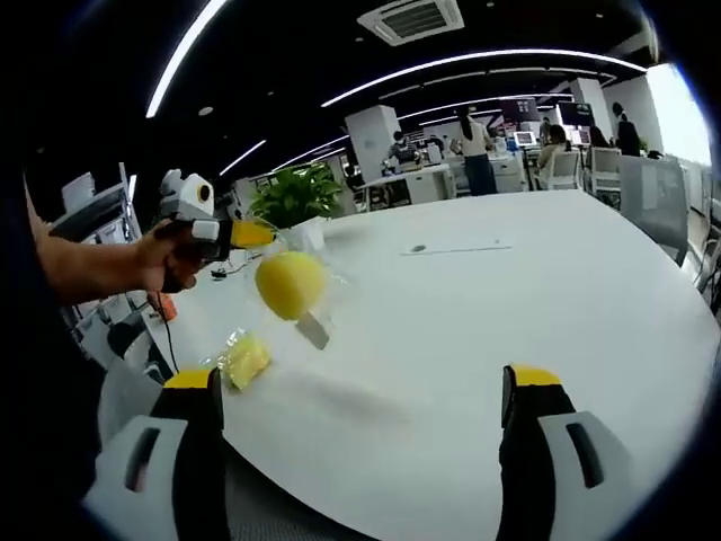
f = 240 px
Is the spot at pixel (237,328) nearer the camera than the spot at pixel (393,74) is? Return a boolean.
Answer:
True
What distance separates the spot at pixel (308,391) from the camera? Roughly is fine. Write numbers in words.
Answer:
Two hundred ninety-four millimetres.
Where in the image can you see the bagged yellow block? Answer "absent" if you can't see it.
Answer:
(245,361)
